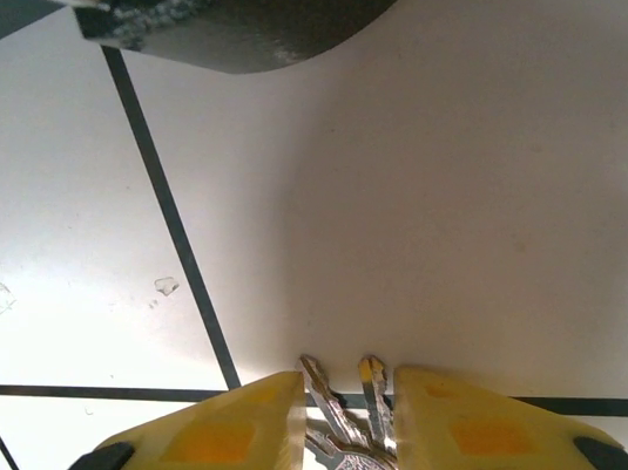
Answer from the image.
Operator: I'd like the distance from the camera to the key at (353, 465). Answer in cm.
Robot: In camera coordinates, the key at (353, 465) has a depth of 10.5 centimetres.
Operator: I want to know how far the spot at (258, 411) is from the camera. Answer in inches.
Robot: The distance from the camera to the spot at (258, 411) is 2.9 inches.
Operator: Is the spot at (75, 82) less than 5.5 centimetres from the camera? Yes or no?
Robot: no
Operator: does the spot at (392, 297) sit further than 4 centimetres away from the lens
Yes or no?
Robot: yes
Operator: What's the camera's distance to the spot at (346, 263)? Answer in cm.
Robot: From the lens, the spot at (346, 263) is about 8.5 centimetres away.
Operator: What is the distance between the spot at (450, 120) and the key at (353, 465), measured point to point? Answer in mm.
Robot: In the real scene, the spot at (450, 120) and the key at (353, 465) are separated by 79 millimetres, point to point.
